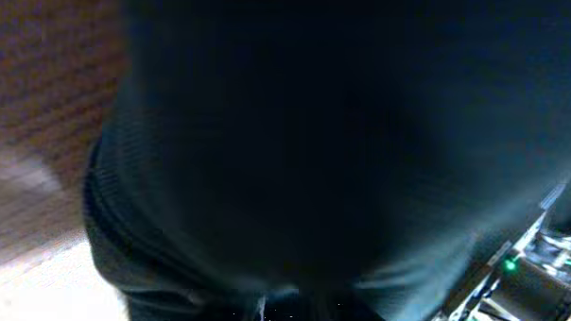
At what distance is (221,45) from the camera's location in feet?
0.230

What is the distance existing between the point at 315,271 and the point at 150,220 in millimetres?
49

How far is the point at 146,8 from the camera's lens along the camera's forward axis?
64 millimetres

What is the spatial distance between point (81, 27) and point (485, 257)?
0.424 m

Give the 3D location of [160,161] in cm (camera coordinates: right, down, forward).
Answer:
(-3.1, 0.0, 7.7)

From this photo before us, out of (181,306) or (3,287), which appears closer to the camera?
(3,287)

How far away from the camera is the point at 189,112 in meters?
0.074

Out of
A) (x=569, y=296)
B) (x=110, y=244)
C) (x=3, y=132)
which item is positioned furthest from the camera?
(x=569, y=296)

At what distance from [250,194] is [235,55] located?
3.5cm

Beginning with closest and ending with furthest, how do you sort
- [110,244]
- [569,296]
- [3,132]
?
1. [3,132]
2. [110,244]
3. [569,296]

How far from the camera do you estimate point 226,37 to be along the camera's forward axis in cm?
6.9

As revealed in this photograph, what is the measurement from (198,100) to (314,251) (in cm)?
5.4

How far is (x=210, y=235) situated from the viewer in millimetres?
84

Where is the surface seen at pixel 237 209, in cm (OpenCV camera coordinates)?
(-1.3, 1.3, 8.3)

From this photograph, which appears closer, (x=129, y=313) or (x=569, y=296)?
(x=129, y=313)

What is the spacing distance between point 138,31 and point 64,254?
0.062 meters

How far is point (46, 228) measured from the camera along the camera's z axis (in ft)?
0.250

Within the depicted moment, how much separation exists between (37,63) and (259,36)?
0.046 metres

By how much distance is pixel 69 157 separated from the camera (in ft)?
0.234

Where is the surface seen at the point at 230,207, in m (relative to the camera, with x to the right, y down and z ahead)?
(-0.015, 0.013, 0.082)

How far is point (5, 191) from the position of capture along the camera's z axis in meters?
0.068

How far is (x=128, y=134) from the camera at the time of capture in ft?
0.241

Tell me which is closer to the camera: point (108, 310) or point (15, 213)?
point (15, 213)
